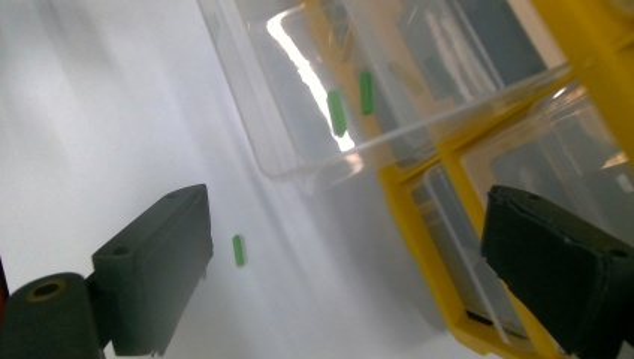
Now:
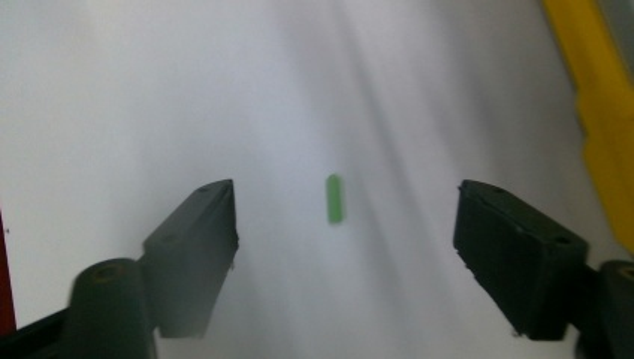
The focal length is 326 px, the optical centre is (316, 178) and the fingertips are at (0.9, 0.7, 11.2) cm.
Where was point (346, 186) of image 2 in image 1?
[246, 242]
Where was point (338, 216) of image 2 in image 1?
[241, 261]
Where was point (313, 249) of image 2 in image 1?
[227, 284]
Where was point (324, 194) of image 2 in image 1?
[231, 247]
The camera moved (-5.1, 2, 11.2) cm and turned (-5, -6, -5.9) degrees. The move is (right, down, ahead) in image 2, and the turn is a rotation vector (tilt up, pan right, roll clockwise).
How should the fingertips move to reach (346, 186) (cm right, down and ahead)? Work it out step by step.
Same point in image 1: (246, 242)
Lens distortion: small
Corrected for the turn = (246, 242) rotated by (5, 6, 5.9) degrees = (277, 207)
Parallax in x = 277 - 346 = -69 px
Pixels from centre = 277 - 316 = -39 px
Depth = (focal length · move right - pixels from centre · move ahead) / parallax = (326 · (-5.1) - (-39) · 11.2) / (-69) = (-1662.6 - (-436.8)) / (-69) = -1225.8 / (-69) = 17.8 cm
Right of the camera = (x - centre x) · depth / focal length = (346 - 316) · 17.8 / 326 = 1.6 cm
Down from the camera = (y - centre y) · depth / focal length = (186 - 178) · 17.8 / 326 = 0.4 cm
From the fingertips = (right, down, depth) - fingertips = (1.6, 0.4, 17.8) - (0.9, 0.7, 11.2) = (0.7, -0.3, 6.6) cm
Between the fingers? no
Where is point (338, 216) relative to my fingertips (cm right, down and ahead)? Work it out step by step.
Same point in image 1: (241, 261)
Lens distortion: small
Corrected for the turn = (241, 261) rotated by (5, 6, 5.9) degrees = (271, 224)
Parallax in x = 271 - 338 = -67 px
Pixels from centre = 271 - 316 = -45 px
Depth = (focal length · move right - pixels from centre · move ahead) / parallax = (326 · (-5.1) - (-45) · 11.2) / (-67) = (-1662.6 - (-504)) / (-67) = -1158.6 / (-67) = 17.3 cm
Right of the camera = (x - centre x) · depth / focal length = (338 - 316) · 17.3 / 326 = 1.2 cm
Down from the camera = (y - centre y) · depth / focal length = (216 - 178) · 17.3 / 326 = 2.0 cm
From the fingertips = (right, down, depth) - fingertips = (1.2, 2.0, 17.3) - (0.9, 0.7, 11.2) = (0.3, 1.3, 6.1) cm
Between the fingers? no
